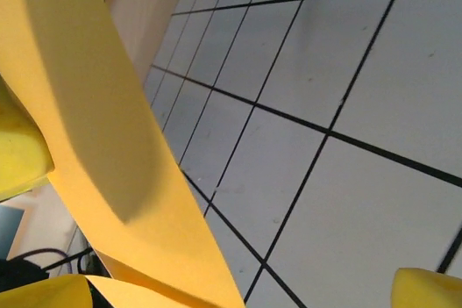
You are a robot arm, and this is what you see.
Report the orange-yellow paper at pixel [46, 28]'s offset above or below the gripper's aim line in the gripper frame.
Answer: up by 6.5 cm
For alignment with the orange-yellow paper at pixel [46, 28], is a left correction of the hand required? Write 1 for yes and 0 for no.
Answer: 1
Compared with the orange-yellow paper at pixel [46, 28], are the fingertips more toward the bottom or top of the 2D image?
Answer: bottom
